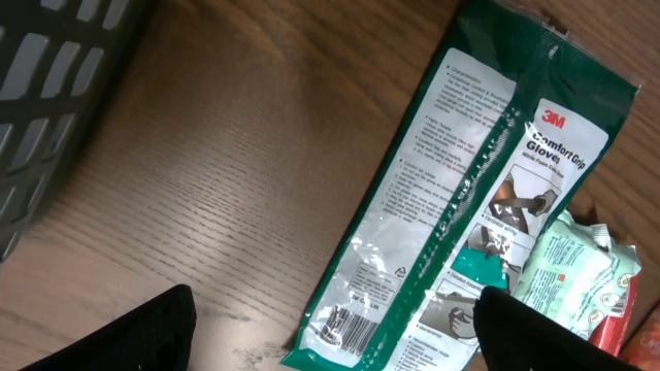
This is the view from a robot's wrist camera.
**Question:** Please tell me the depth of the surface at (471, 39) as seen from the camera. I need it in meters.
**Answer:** Roughly 0.217 meters.

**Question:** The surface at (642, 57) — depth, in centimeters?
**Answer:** Roughly 24.0 centimeters.

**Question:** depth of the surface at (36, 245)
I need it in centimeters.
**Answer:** Roughly 22.9 centimeters.

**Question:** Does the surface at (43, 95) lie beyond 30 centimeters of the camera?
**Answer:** Nope.

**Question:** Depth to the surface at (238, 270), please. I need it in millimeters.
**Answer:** Roughly 247 millimeters.

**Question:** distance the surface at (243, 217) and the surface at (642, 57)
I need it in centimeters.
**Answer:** Roughly 30.9 centimeters.

